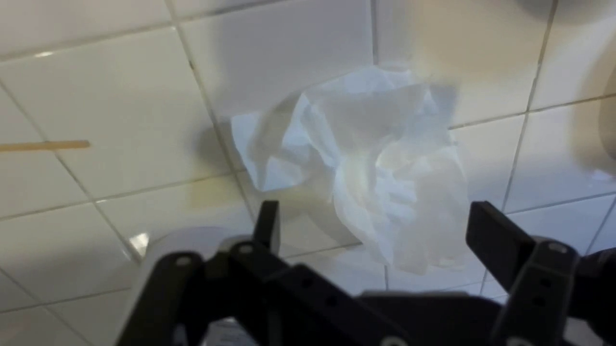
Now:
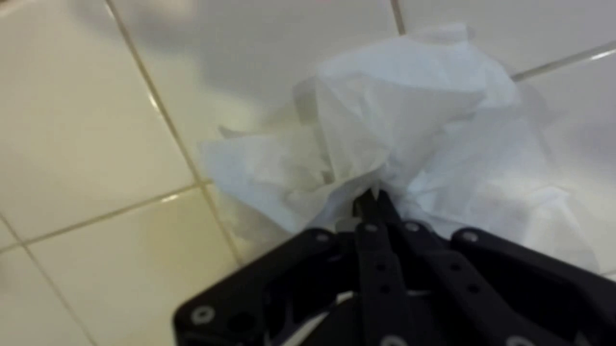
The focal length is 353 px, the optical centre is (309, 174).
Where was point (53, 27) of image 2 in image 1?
out of view
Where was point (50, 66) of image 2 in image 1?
out of view
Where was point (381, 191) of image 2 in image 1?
moved
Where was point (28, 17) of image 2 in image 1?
out of view
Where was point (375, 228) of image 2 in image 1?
on the gripper
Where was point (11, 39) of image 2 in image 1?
out of view
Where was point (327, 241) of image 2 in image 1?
on the gripper
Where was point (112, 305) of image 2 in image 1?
out of view
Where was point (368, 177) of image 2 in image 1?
moved
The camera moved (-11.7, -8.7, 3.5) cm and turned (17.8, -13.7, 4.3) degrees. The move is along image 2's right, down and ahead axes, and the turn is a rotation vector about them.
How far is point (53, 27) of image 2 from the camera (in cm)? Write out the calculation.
Match in image 1: out of view, so can't triangulate
Depth by eye ≈ 15.1 cm
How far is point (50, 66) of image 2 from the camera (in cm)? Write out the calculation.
Match in image 1: out of view, so can't triangulate
Depth by eye ≈ 15.7 cm
